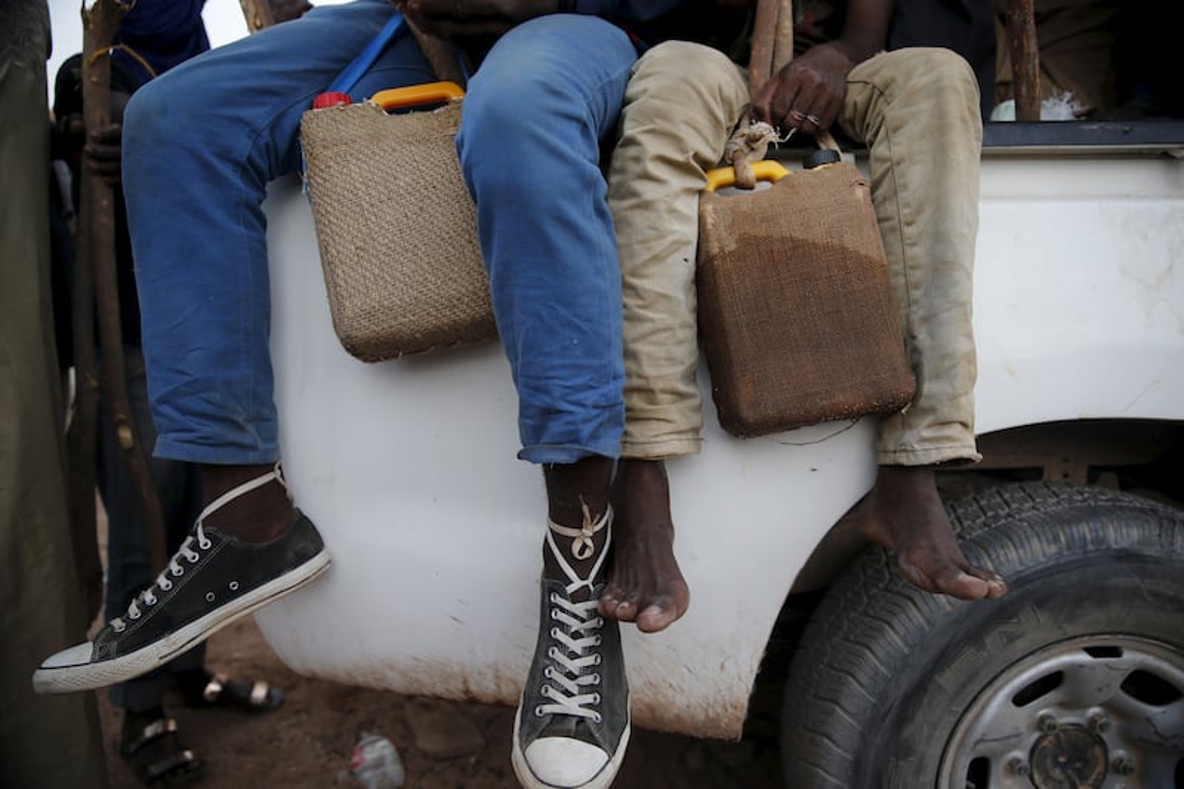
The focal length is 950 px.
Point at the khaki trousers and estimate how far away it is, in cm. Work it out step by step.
Position in the image: (907, 216)
Edges: (614, 219), (973, 243)
Size in the image = √((973 - 614)² + (243 - 219)²) = 360 px
Real size ≈ 33.0 cm
Depth = focal length · real size / size in the image = 950 · 33.0 / 360 = 87.1 cm
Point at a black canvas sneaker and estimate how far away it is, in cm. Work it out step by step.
Position in the image: (190, 600)
Edges: (39, 692), (311, 526)
Size in the image = √((311 - 39)² + (692 - 526)²) = 319 px
Real size ≈ 30.5 cm
Depth = focal length · real size / size in the image = 950 · 30.5 / 319 = 90.8 cm
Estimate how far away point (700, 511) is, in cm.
88.4
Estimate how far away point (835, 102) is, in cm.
93.4
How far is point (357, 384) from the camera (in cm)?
92.2
